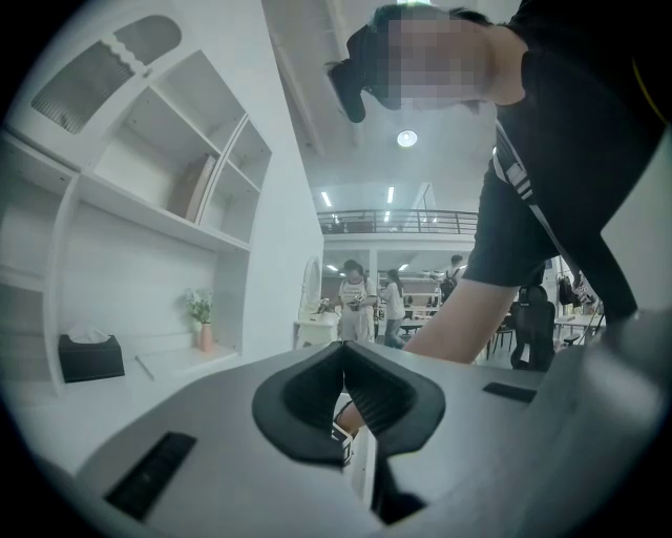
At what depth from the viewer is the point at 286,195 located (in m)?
1.540

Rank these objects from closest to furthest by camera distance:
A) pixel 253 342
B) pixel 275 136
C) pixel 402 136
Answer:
pixel 253 342
pixel 275 136
pixel 402 136

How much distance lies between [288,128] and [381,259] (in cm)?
423.8

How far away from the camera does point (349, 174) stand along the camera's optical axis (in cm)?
496.9

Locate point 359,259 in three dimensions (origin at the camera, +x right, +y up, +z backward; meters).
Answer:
(0.682, 0.221, -4.878)

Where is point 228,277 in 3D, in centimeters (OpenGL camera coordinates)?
(-56.4, -6.1, -72.3)

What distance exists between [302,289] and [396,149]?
510.5 centimetres

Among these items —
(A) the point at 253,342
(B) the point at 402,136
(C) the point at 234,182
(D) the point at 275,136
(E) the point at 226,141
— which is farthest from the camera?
(B) the point at 402,136

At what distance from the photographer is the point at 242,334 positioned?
651 millimetres

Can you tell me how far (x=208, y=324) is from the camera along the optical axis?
59.5cm

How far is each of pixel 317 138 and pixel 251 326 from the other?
222.73 inches

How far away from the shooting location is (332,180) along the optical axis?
5158mm

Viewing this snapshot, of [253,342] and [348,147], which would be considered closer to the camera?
[253,342]

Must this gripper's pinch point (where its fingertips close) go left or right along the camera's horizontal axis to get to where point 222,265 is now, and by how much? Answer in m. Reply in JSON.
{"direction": "left", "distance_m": 0.633}

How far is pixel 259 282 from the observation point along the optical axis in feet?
3.789

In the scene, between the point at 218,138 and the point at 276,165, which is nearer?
the point at 218,138

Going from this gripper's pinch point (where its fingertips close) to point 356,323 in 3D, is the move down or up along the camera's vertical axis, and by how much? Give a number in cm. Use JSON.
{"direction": "down", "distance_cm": 60.3}

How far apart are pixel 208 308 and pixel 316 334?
4.285 feet

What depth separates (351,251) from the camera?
4891mm

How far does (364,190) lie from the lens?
17.135ft

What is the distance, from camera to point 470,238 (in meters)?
3.870

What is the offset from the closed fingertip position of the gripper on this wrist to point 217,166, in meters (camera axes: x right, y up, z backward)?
(-0.487, 0.453, -0.372)

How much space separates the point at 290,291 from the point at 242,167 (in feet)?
4.085

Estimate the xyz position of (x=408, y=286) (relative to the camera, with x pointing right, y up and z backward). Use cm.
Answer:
(223.8, -63.7, -470.6)

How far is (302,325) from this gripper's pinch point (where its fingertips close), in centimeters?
181.4

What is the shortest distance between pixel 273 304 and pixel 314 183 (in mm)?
5179
